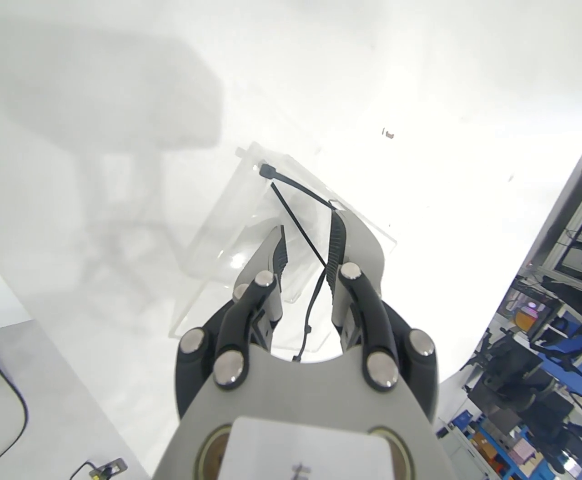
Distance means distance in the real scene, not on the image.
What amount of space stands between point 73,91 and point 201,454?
0.126 meters

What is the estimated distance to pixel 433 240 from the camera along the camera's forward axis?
8.75 inches

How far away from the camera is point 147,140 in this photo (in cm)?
9.2

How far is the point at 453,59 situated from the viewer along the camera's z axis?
14.1 centimetres

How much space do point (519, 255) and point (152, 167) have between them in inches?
20.27

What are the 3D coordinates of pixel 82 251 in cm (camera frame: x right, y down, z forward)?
(-10.9, 1.3, 9.8)

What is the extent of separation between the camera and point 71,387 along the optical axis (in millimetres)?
120

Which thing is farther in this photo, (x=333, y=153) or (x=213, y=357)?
(x=333, y=153)

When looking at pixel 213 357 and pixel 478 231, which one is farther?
pixel 478 231

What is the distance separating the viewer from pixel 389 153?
151 mm

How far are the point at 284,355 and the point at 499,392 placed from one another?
3.801 m

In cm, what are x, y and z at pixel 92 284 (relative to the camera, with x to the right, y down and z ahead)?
(-11.2, 3.1, 10.5)

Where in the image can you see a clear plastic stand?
(218, 237)

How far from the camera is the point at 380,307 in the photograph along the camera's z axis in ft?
0.239

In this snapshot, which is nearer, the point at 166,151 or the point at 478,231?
the point at 166,151

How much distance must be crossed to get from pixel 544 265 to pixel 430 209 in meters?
3.439

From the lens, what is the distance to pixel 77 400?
0.411 feet

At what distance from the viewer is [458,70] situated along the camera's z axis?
5.79 inches
